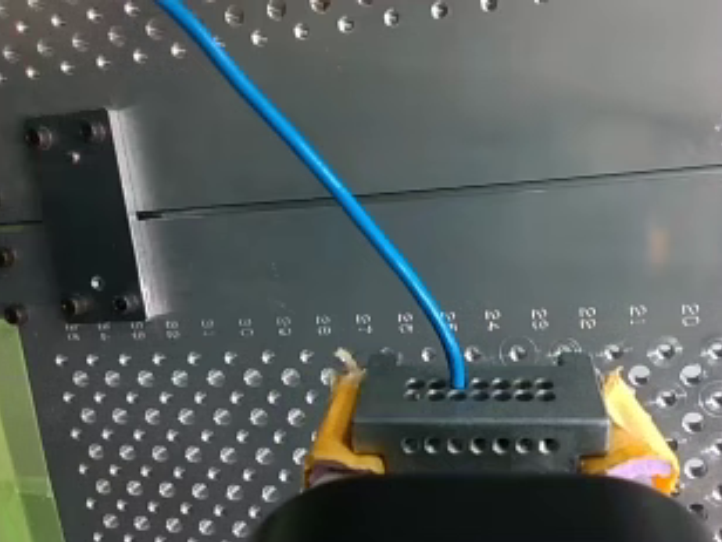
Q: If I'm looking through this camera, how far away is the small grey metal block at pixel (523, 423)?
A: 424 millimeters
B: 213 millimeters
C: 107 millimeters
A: C
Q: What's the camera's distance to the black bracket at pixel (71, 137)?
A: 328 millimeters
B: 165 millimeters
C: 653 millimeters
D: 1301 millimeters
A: A
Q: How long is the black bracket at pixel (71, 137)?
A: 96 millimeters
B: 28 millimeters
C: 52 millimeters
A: A
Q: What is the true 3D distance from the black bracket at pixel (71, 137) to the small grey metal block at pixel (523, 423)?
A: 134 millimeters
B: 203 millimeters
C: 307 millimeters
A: C
